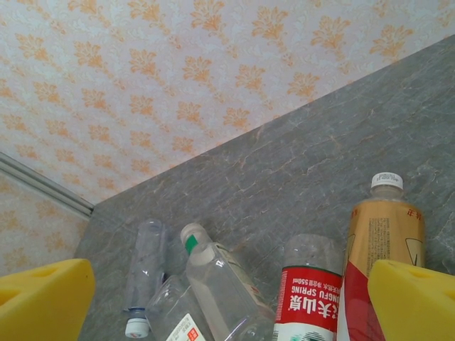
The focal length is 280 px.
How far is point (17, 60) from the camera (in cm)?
49.4
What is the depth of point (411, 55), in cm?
43.1
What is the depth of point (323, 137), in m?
0.440
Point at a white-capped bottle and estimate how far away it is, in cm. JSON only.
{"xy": [236, 310], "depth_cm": 28.7}
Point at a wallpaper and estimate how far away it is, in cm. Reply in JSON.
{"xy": [119, 89], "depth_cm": 52.6}
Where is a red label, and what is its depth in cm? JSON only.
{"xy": [308, 298], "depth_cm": 25.3}
